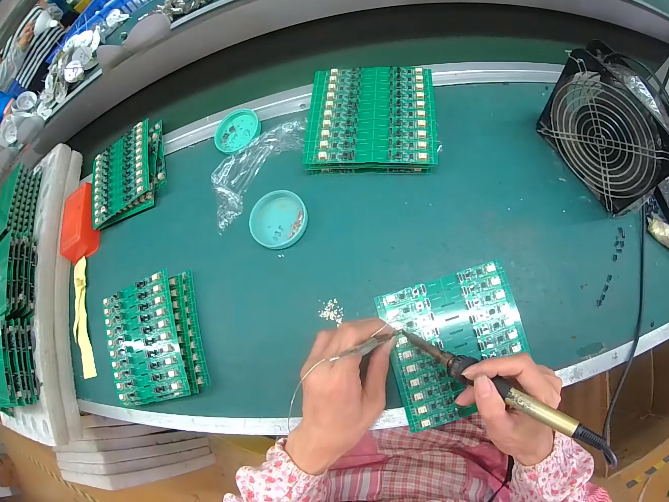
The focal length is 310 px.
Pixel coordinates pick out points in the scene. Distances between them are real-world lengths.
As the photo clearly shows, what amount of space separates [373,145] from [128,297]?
346 millimetres

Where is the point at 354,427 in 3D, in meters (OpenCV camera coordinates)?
(0.014, 0.142, 0.225)

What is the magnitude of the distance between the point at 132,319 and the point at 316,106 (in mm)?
340

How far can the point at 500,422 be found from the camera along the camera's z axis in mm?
181

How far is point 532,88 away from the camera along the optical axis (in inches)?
12.92

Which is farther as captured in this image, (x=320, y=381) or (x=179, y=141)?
(x=179, y=141)

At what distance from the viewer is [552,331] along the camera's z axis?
257 millimetres

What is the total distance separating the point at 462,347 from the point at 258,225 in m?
0.253

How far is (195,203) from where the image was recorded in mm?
381

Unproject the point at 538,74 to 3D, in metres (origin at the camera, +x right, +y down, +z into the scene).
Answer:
(0.289, -0.262, 0.330)

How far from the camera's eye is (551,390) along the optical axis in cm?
17.3

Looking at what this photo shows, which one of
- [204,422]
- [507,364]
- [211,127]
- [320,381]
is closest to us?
[507,364]

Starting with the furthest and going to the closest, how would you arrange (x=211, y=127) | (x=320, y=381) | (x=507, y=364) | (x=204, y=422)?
(x=211, y=127) → (x=204, y=422) → (x=320, y=381) → (x=507, y=364)

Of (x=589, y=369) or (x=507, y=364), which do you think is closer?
(x=507, y=364)

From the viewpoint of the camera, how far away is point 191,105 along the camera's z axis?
43.2 centimetres

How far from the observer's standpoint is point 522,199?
0.298 meters

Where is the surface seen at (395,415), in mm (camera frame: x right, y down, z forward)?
(57, 159, 269)

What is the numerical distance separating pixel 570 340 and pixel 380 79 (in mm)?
368

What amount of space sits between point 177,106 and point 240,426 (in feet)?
1.599

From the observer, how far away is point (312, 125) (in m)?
0.338

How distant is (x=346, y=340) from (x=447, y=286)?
125 millimetres

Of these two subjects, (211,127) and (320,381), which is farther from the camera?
(211,127)

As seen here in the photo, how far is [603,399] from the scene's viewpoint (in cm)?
43.2
